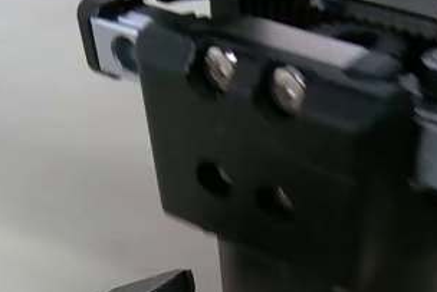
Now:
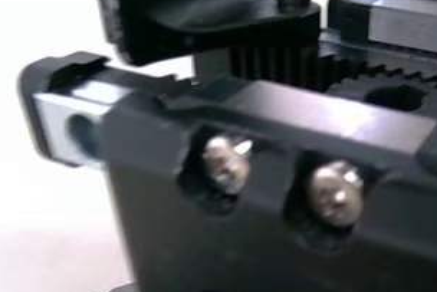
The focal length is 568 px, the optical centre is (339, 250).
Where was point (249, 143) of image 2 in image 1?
[234, 52]
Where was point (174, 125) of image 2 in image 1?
[186, 39]
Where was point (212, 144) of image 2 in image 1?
[210, 51]
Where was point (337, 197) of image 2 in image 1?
[288, 92]
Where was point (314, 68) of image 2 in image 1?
[302, 15]
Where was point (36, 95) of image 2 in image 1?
[91, 19]
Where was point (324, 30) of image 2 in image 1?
out of view
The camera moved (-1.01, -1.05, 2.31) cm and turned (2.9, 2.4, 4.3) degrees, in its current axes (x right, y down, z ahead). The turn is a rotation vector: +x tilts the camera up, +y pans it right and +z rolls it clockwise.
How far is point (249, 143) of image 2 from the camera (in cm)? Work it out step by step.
Same point in image 1: (234, 52)
Lens distortion: small
With the camera's turn undone = (234, 52) rotated by (-2.9, -2.4, -4.3) degrees = (198, 91)
Shift in y = 91 − 143 = -52 px
Pixels from centre = 91 − 250 = -159 px
Depth = (focal length × move down − pixels from centre × move ahead) ÷ shift = (568 × (-1.05) − (-159) × 2.31) ÷ (-52) = (-596.4 − (-367.29)) ÷ (-52) = -229.11 ÷ (-52) = 4.4 cm
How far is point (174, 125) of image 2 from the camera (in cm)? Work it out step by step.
Same point in image 1: (186, 39)
Lens distortion: small
With the camera's turn undone = (186, 39) rotated by (-2.9, -2.4, -4.3) degrees = (149, 81)
Shift in y = 81 − 125 = -44 px
Pixels from centre = 81 − 250 = -169 px
Depth = (focal length × move down − pixels from centre × move ahead) ÷ shift = (568 × (-1.05) − (-169) × 2.31) ÷ (-44) = (-596.4 − (-390.39)) ÷ (-44) = -206.01 ÷ (-44) = 4.7 cm
